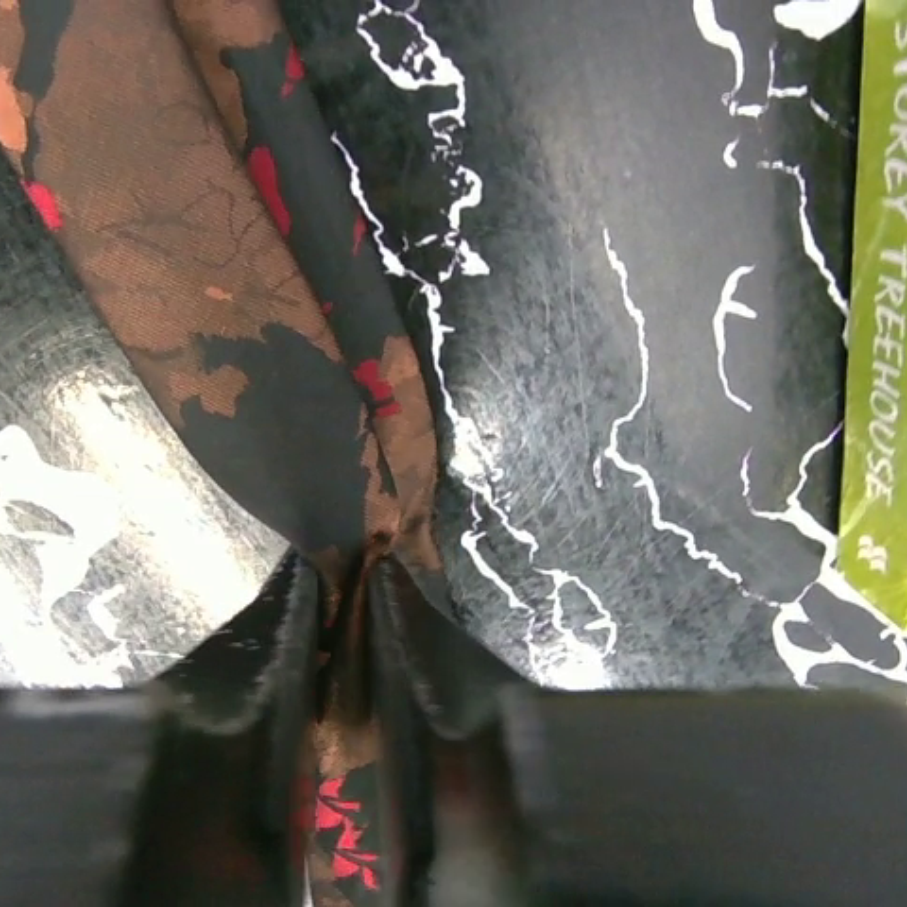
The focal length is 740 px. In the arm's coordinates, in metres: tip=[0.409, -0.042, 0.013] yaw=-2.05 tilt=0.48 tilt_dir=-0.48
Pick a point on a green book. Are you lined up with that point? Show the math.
Green book: at (904, 322)
Going straight down, the gripper lands at: (344, 557)
Gap right in the image ≈ 0.091 m
Gap up in the image ≈ 0.050 m
Image right, in the arm's axes = (cos(yaw), sin(yaw)) = (cos(-2.05), sin(-2.05)) = (-0.461, -0.887)
Image up, in the arm's axes = (-sin(yaw), cos(yaw)) = (0.887, -0.461)
Move = gap right × image right + gap up × image up = 0.091 × (-0.461, -0.887) + 0.050 × (0.887, -0.461) = (0.002, -0.104) m
Target = tip + move = (0.409, -0.042) + (0.002, -0.104) = (0.411, -0.146) m
Distance to move = √(0.002² + (-0.104)²) = 0.104 m
Lined up (within 0.02 m)? 0.104 ≥ 0.02, so no
